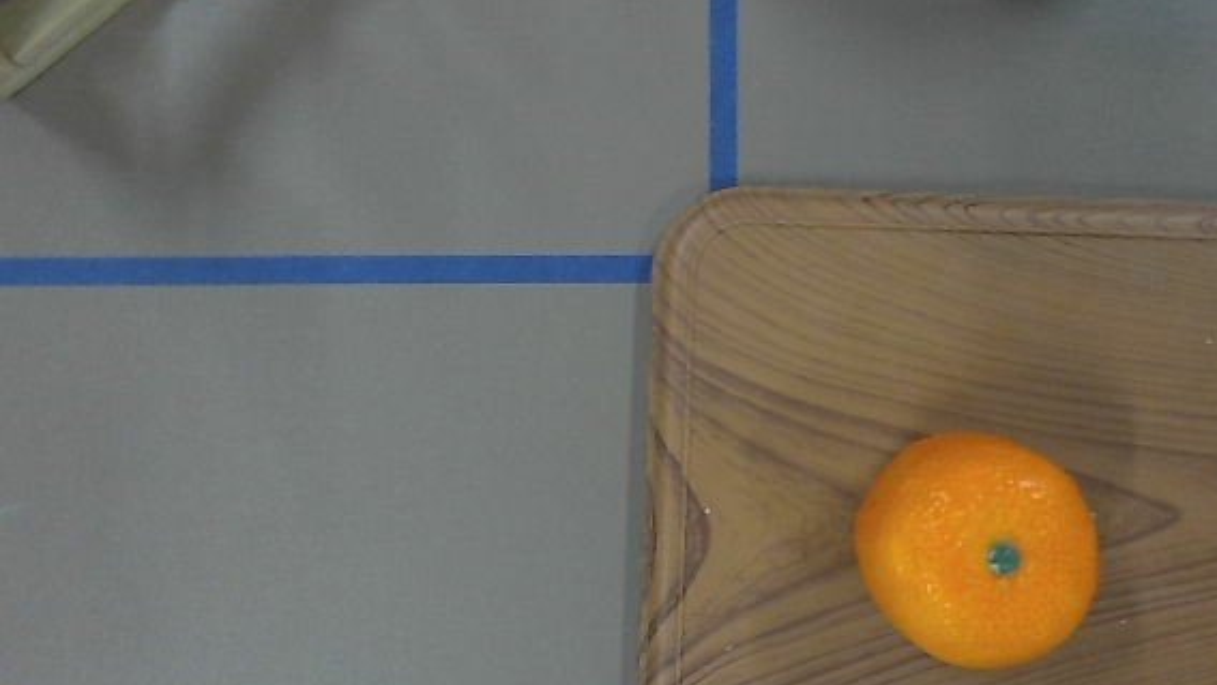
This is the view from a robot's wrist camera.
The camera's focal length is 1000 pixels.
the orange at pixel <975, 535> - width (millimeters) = 71
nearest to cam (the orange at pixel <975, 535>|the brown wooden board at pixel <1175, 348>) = orange
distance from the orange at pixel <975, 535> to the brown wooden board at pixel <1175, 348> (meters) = 0.11
